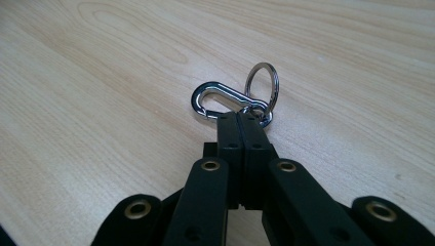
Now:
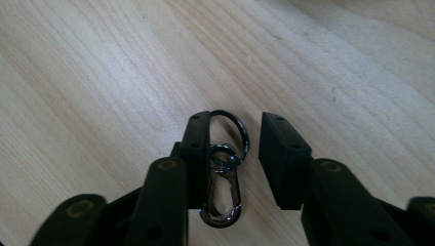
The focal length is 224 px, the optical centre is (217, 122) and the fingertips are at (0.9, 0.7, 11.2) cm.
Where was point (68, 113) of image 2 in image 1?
[106, 73]
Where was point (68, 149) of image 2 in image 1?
[104, 99]
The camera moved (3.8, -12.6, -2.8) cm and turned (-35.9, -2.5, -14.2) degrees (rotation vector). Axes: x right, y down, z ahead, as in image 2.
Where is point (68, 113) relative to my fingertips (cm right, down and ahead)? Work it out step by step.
Same point in image 1: (106, 73)
Lens distortion: small
Without the rotation = (106, 73) rotated by (35.9, 2.5, 14.2) degrees = (110, -170)
Shift in y = -170 - 113 = -283 px
Pixels from centre = -170 - 122 = -292 px
Depth = (focal length * move down - pixels from centre * move ahead) / shift = (224 * (-12.6) - (-292) * (-2.8)) / (-283) = (-2822.4 - 817.6) / (-283) = -3640 / (-283) = 12.9 cm
Right of the camera = (x - centre x) * depth / focal length = (68 - 217) * 12.9 / 224 = -8.6 cm
Down from the camera = (y - centre y) * depth / focal length = (113 - 122) * 12.9 / 224 = -0.5 cm
Offset = (right, down, depth) - fingertips = (-8.6, -0.5, 12.9) - (0.9, 0.7, 11.2) = (-9.5, -1.2, 1.7) cm
Between the fingers? no
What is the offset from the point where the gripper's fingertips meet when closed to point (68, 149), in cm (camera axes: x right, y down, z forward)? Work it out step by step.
Same point in image 1: (104, 99)
Lens distortion: small
Without the rotation = (104, 99) rotated by (35.9, 2.5, 14.2) degrees = (109, -116)
Shift in y = -116 - 149 = -265 px
Pixels from centre = -116 - 122 = -238 px
Depth = (focal length * move down - pixels from centre * move ahead) / shift = (224 * (-12.6) - (-238) * (-2.8)) / (-265) = (-2822.4 - 666.4) / (-265) = -3488.8 / (-265) = 13.2 cm
Right of the camera = (x - centre x) * depth / focal length = (68 - 217) * 13.2 / 224 = -8.8 cm
Down from the camera = (y - centre y) * depth / focal length = (149 - 122) * 13.2 / 224 = 1.6 cm
Offset = (right, down, depth) - fingertips = (-8.8, 1.6, 13.2) - (0.9, 0.7, 11.2) = (-9.7, 0.9, 2.0) cm
Between the fingers? no
